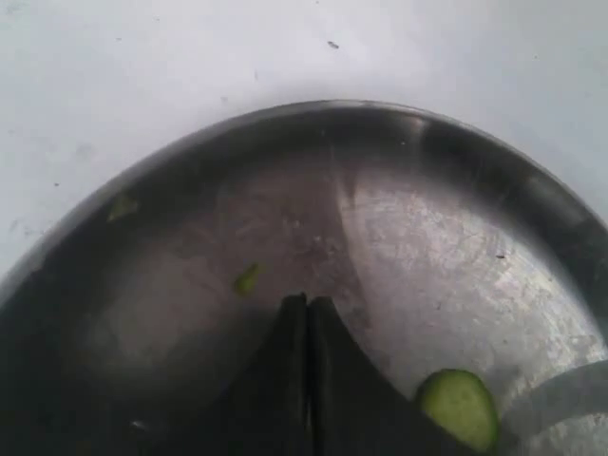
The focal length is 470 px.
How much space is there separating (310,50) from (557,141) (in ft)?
0.433

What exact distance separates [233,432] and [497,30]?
0.232 meters

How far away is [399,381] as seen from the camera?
5.71 inches

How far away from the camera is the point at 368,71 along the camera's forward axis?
0.604 ft

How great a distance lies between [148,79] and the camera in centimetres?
14.2

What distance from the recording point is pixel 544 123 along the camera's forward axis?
226mm

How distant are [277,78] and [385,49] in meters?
0.055

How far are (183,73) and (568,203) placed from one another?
0.504 ft

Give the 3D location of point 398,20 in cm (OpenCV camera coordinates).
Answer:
(4.1, -8.0, 20.3)

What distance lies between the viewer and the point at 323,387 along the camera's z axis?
0.077 meters

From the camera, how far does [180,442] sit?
0.200 ft

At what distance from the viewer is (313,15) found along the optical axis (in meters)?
0.181

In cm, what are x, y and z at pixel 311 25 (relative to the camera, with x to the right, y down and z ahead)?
(0.3, -6.9, 17.9)

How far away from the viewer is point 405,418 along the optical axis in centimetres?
6.7

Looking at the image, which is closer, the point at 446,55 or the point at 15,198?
the point at 15,198

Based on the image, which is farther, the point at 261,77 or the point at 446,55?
the point at 446,55

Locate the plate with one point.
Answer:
(332, 113)

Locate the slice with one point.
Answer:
(458,408)

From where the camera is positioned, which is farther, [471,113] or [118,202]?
[471,113]

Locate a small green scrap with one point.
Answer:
(248, 277)
